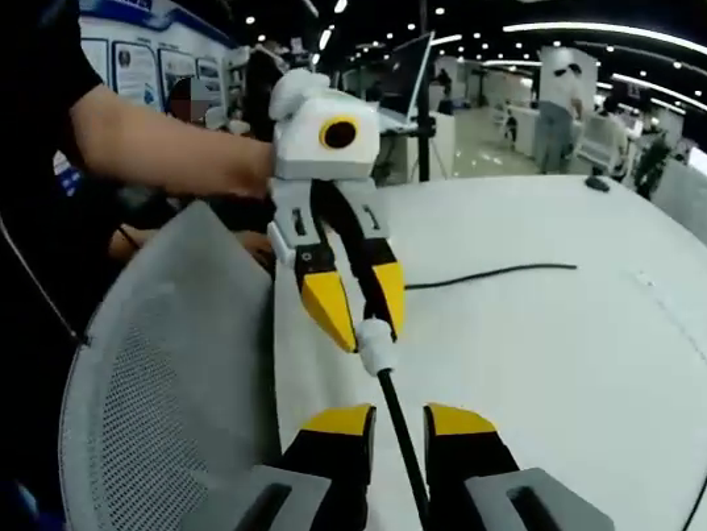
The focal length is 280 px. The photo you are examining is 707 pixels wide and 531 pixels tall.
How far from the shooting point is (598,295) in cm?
28.9

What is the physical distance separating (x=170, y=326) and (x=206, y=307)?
0.055 m

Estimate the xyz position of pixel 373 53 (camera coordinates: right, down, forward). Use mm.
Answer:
(244, -4137, 4291)

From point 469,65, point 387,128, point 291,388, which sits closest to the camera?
point 291,388

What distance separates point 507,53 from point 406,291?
6505mm

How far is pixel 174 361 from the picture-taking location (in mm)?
208

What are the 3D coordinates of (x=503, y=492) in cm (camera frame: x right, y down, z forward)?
(3.2, 5.2, 4.1)

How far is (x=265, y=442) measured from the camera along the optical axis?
0.731 ft

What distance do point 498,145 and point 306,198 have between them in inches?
185.10

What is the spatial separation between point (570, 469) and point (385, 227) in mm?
271

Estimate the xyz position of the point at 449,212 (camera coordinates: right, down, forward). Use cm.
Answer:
(18.8, -10.5, 52.0)

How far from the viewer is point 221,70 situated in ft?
10.768

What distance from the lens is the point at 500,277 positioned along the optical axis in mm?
354

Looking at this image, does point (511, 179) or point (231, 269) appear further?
point (511, 179)

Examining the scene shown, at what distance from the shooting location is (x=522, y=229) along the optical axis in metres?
0.449

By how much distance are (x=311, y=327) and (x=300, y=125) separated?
0.753ft

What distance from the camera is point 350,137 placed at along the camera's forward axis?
181 millimetres

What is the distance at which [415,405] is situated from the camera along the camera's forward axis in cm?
23.0

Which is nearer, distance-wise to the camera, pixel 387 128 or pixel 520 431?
pixel 520 431

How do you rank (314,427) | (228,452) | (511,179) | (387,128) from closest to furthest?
(314,427)
(228,452)
(387,128)
(511,179)

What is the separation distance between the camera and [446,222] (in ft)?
1.615

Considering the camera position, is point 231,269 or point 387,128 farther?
point 387,128

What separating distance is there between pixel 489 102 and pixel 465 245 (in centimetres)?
581.4
